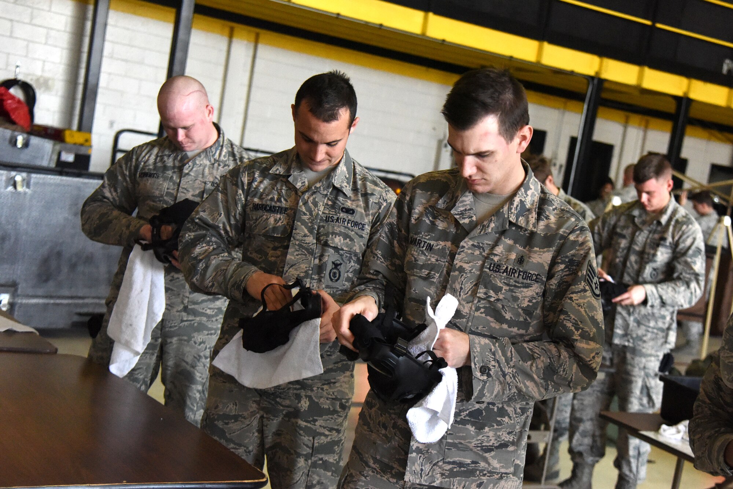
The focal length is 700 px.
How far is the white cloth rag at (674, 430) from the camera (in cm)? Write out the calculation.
Opposite edges: (658, 430), (688, 430)
Real size ≈ 11.4 cm
Size in the image = 688 - 658 = 30 px
Depth = focal length × real size / size in the image = 700 × 11.4 / 30 = 266.0 cm
